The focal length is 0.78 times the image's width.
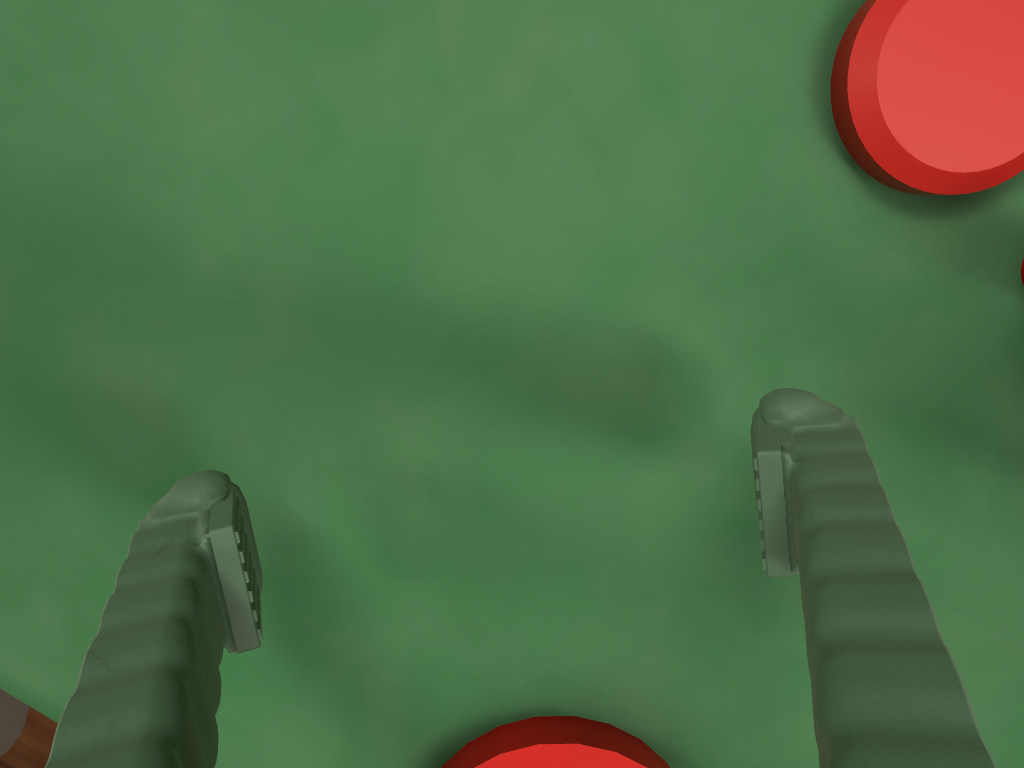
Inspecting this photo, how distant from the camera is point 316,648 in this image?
0.29m

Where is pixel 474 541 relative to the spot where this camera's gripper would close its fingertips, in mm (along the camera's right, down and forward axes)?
(-10, 23, 49)

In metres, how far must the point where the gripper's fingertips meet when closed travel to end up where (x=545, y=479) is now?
0.05

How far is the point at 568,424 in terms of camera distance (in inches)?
10.73

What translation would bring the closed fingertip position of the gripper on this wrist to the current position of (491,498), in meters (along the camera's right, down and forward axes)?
(-0.004, 0.007, 0.046)

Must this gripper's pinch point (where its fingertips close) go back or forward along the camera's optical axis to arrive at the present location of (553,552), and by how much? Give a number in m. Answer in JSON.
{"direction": "forward", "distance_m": 0.050}

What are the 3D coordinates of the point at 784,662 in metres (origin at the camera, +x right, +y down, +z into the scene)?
(0.099, 0.101, 0.292)

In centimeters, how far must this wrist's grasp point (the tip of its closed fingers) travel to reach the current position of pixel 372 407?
6.4

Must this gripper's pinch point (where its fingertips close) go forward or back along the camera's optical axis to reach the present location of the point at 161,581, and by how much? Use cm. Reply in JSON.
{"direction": "back", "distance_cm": 6.2}

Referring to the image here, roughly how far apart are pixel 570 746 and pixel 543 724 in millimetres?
14

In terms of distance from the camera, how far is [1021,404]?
274mm

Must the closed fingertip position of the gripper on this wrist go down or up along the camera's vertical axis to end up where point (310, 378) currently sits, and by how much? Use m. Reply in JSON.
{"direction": "up", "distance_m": 0.034}

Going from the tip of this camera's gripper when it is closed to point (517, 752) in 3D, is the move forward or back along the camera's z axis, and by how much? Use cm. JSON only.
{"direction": "forward", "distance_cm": 4.8}

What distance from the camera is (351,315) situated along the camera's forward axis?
10.40 inches

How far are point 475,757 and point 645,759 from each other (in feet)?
0.20

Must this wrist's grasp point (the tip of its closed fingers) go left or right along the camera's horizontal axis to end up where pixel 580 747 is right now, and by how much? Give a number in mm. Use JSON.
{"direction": "right", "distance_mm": 27}

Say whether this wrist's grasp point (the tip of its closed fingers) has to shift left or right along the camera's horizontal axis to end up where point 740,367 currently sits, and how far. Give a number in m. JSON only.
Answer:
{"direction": "right", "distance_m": 0.079}

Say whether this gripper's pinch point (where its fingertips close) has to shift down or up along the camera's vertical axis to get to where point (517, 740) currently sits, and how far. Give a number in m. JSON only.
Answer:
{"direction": "down", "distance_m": 0.094}

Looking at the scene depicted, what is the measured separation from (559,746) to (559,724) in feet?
0.04

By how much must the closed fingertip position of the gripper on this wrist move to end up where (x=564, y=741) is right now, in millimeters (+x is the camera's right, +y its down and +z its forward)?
(21, 93, 49)
